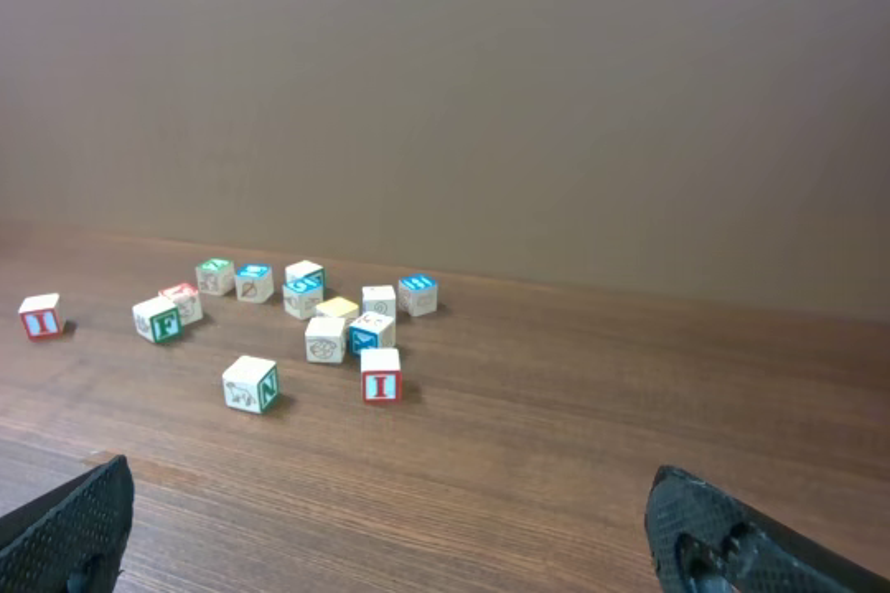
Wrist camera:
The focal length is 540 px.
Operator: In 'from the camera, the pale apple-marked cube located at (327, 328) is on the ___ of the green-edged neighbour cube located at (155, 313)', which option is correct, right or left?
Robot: right
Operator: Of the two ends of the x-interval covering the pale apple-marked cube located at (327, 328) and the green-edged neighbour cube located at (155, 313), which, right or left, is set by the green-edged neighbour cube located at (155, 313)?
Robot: left
